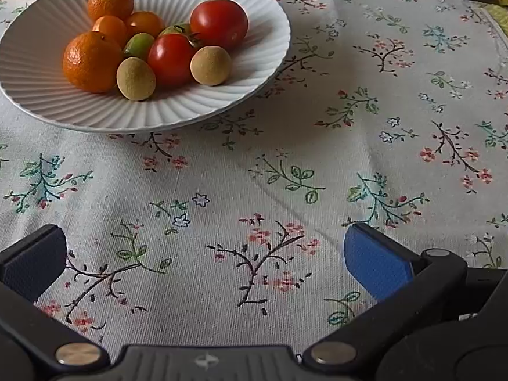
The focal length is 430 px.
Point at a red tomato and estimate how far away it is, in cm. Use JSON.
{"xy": [219, 21], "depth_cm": 27.7}
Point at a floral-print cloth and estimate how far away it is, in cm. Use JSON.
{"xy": [400, 116], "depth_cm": 26.9}
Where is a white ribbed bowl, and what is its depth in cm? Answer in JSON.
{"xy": [32, 45], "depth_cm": 29.6}
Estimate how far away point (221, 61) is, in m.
0.253
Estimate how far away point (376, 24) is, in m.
0.352
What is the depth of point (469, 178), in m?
0.230
